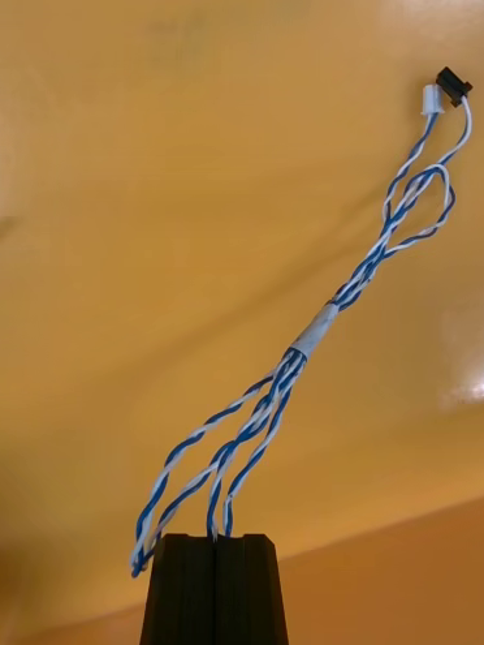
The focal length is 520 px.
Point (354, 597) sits 8 in from the camera.
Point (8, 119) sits 6 in from the camera.
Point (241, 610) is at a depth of 3 in.
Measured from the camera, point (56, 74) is 6 in away.
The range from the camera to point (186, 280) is 7 in.
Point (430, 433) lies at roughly 8 in from the camera.
